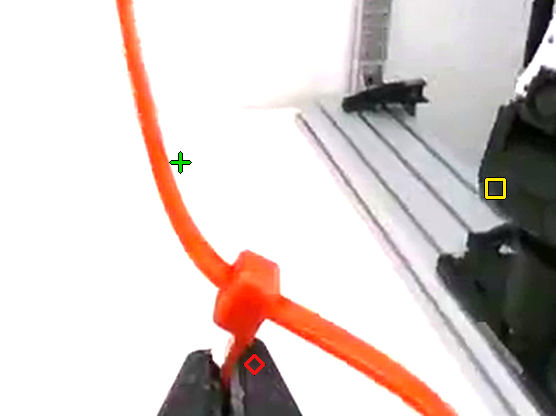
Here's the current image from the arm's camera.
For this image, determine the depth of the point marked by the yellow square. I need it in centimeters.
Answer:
41.3 centimeters
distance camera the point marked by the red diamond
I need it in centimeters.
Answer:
8.7 centimeters
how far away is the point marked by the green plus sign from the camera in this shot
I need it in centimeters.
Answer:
77.8 centimeters
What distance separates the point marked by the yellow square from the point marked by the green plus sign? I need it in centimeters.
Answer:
43.9 centimeters
